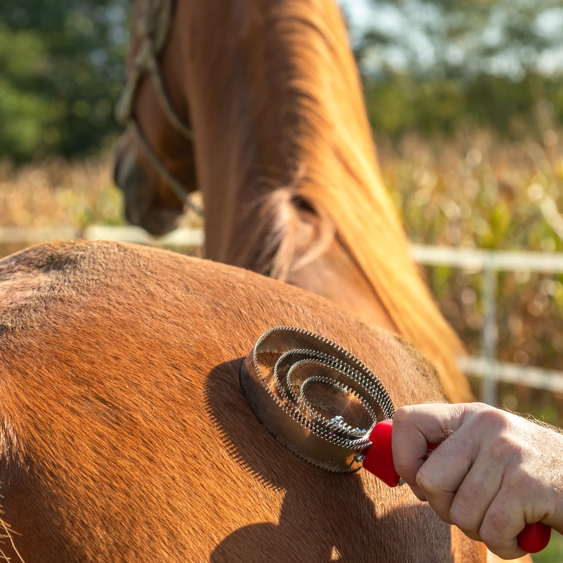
Input: How long is the red rubber handle (centimeters)?
Output: 11.6 centimeters or so.
Input: From this photo, how wide is the red rubber handle (centimeters)?
Output: Maybe 3.5 centimeters.
Input: please estimate depth for the metal curry comb at <331, 407>
(Unit: centimeters)
Output: 58.6 centimeters or so.
Input: What's the as-the-crow-flies distance from the metal curry comb at <331, 407> to the red rubber handle at <392, 478> (centimeters)?
Output: Close to 5.8 centimeters.
